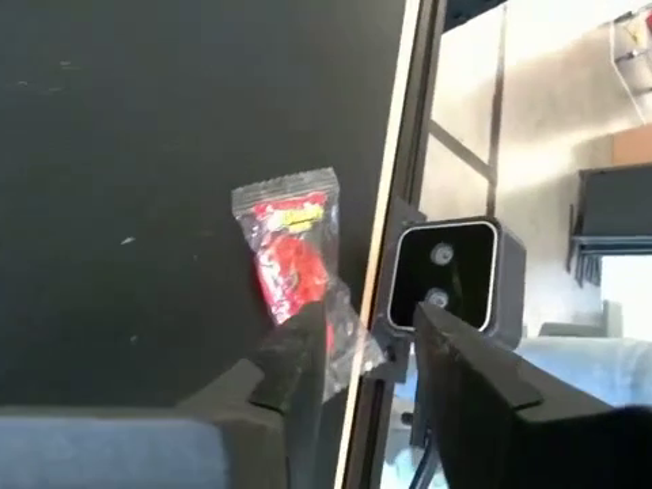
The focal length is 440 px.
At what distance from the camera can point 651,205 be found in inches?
95.87

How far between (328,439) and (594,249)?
9.639 feet

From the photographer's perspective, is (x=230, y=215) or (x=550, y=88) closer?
(x=230, y=215)

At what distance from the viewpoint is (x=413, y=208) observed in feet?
0.683

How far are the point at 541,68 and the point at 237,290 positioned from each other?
300.9 centimetres

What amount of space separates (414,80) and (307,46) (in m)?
0.073

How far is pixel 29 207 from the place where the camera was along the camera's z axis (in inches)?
4.27

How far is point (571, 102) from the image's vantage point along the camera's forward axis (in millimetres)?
2897

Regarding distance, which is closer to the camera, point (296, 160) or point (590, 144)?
point (296, 160)

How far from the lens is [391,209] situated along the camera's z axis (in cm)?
19.9

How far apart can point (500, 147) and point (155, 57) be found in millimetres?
2245

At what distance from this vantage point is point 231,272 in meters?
0.143

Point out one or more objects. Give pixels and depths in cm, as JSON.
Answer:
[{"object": "red candy", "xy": [291, 251], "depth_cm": 15.0}]

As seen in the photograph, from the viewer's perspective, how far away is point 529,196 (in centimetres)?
230.0

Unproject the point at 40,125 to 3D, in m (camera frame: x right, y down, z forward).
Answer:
(-0.072, -0.030, 0.112)

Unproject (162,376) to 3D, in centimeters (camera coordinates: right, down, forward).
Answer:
(-4.7, 3.8, 12.6)

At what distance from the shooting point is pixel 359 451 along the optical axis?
0.172 metres

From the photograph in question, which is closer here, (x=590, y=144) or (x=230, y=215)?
(x=230, y=215)
